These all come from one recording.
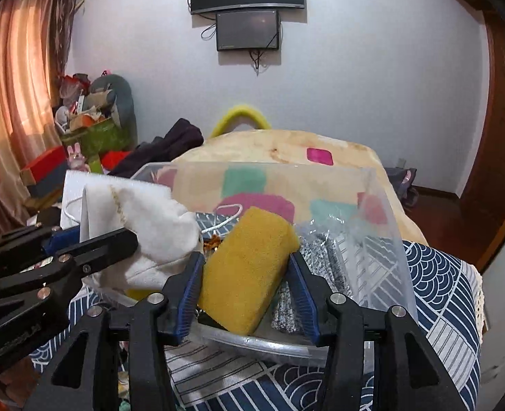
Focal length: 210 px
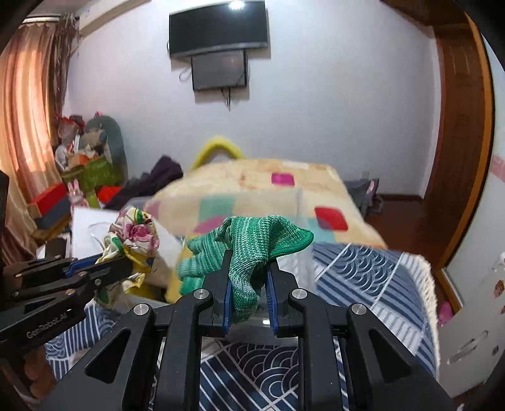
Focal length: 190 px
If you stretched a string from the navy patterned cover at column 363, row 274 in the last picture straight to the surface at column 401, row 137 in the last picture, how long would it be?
1824 millimetres.
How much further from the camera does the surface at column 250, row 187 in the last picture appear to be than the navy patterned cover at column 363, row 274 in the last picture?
463 millimetres.
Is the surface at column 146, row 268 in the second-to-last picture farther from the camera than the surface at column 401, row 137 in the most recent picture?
No.
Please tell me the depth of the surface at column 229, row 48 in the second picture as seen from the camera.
1001 millimetres.
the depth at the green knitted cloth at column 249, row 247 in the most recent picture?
99 millimetres.
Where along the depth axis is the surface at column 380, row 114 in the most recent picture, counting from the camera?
1202 millimetres.
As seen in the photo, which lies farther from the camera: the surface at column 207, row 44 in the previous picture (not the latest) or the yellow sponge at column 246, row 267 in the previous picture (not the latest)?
The surface at column 207, row 44 in the previous picture (not the latest).
